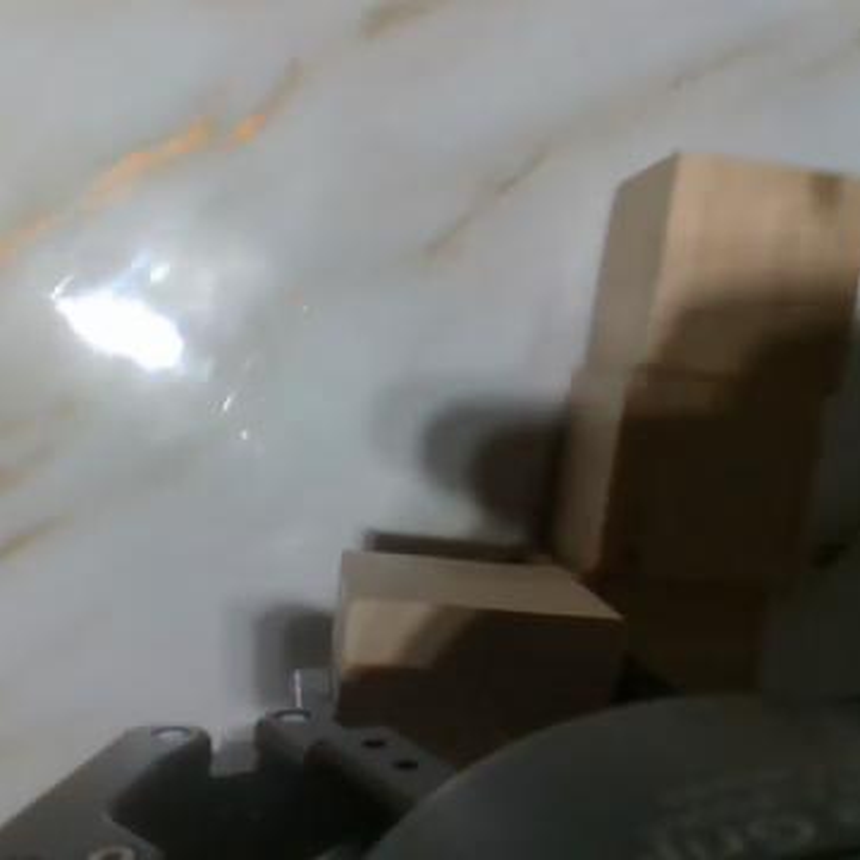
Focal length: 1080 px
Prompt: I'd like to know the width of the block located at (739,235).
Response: 6.3 cm

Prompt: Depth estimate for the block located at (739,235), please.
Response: 25.7 cm

